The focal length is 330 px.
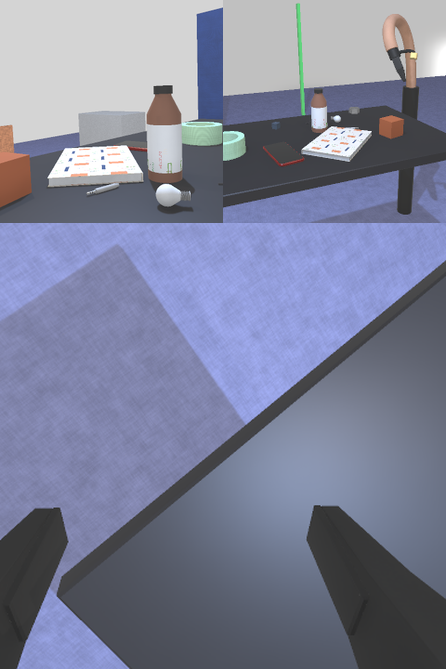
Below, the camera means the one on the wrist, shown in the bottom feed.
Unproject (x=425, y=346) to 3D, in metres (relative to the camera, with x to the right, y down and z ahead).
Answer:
(0.158, -0.078, 0.276)

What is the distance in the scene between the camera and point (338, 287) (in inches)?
44.69

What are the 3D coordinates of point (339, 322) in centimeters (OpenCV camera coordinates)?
(38.5, -41.3, 114.8)

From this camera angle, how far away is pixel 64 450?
0.891 metres

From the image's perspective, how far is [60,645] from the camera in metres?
0.932

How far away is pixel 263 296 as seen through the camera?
3.444ft

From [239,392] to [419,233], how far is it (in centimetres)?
87.2

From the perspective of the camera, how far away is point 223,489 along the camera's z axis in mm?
229

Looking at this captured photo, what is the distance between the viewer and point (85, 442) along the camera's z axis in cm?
90.8

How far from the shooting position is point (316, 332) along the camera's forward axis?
3.682 ft

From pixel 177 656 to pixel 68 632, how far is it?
35.94 inches

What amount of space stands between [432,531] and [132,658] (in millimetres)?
258

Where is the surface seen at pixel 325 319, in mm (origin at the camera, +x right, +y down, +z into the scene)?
(334, -416, 1130)

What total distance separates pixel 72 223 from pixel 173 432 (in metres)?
0.617

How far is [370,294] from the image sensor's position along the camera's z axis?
1.180 metres

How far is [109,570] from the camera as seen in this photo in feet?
0.682

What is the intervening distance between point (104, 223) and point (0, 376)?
498 mm
